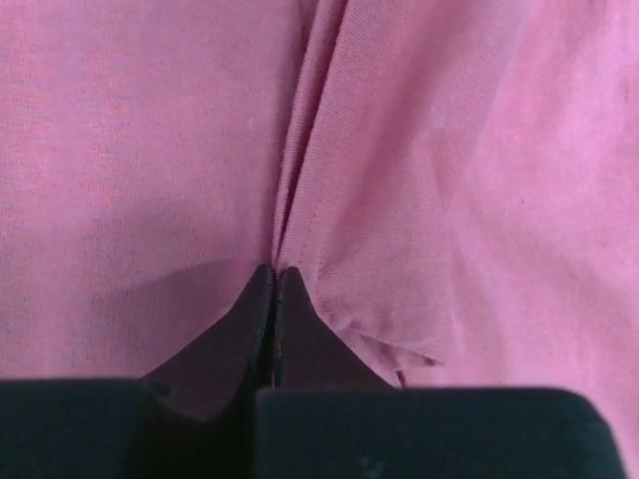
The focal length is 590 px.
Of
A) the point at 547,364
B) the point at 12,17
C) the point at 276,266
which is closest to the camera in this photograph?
the point at 12,17

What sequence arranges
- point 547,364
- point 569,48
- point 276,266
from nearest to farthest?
point 276,266 < point 569,48 < point 547,364

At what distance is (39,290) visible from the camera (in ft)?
0.45

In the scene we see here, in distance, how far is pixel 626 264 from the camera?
0.710 ft

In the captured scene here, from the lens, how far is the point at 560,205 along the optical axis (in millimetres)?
201

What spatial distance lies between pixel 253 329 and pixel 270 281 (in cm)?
3.2

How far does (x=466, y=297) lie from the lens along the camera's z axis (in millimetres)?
193

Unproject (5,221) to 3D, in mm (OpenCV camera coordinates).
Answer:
(-72, -4, 131)

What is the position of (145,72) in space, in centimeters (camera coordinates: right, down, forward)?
(-4.2, -4.0, 13.7)

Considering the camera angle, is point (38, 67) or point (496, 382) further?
point (496, 382)

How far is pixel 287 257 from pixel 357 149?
3.6cm

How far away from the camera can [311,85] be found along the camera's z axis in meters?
0.15

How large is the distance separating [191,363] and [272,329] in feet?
0.09

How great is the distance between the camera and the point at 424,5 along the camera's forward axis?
162 millimetres

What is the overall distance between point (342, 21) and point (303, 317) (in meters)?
0.09

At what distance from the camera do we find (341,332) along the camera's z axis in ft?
0.55

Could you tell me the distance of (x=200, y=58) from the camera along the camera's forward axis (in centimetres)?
14.2

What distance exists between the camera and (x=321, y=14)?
15.3 cm

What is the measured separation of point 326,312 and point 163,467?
124mm

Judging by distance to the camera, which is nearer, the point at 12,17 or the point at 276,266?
the point at 12,17

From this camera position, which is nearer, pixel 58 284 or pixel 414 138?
pixel 58 284

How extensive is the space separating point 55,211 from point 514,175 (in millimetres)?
139

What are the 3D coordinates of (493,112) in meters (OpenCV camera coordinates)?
(0.054, -0.040, 0.183)
